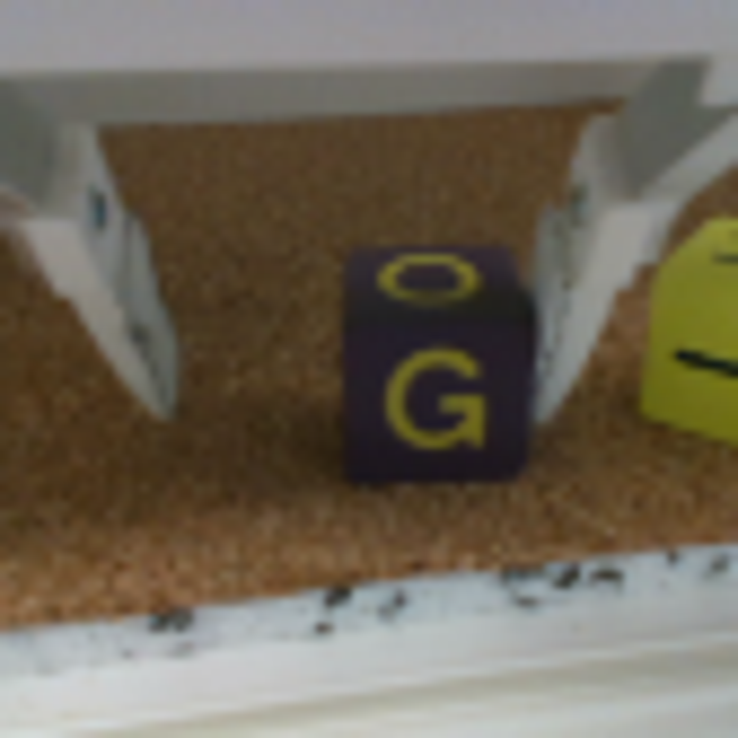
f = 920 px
purple block pixel - (434, 364)
measured depth of the spot at pixel (689, 478) - 7.3 in.
yellow-green block position in the image - (689, 320)
the spot at pixel (267, 496) depth - 7.2 in.
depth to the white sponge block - White sponge block not visible.
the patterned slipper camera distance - No patterned slipper visible.
